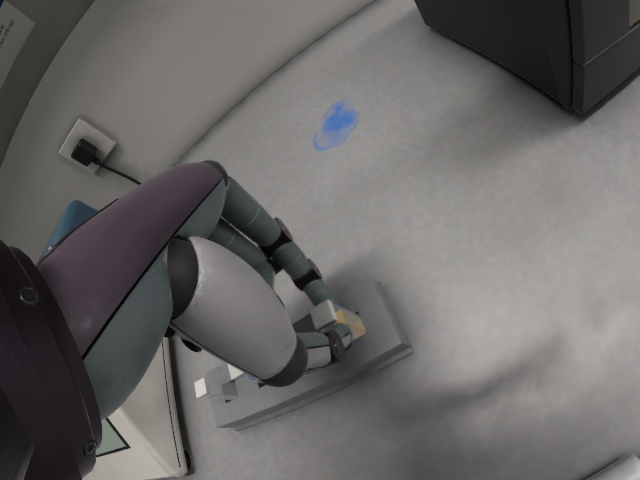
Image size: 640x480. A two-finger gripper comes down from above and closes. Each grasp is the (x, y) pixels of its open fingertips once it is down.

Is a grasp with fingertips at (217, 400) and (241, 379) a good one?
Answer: Yes

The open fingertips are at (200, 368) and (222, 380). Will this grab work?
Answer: No

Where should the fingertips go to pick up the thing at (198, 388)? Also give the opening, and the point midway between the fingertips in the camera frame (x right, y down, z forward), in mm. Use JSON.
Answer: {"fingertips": [[216, 397], [243, 383]], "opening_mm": 35, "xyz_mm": [-74, 123, 237]}

